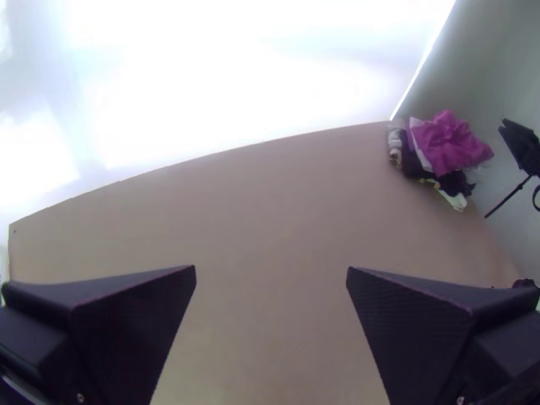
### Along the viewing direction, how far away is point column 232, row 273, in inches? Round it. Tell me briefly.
Measured from the camera, point column 232, row 273 is 16 in away.

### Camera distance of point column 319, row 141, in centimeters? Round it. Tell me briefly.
Looking through the camera, point column 319, row 141 is about 65 cm away.

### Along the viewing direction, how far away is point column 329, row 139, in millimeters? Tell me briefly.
Point column 329, row 139 lies at roughly 657 mm from the camera.

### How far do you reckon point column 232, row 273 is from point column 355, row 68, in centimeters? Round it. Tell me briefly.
A string stretched from point column 232, row 273 to point column 355, row 68 would measure 81 cm.

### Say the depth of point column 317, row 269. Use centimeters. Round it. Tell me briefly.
Point column 317, row 269 is at a depth of 44 cm.

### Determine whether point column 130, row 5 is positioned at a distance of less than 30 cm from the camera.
no

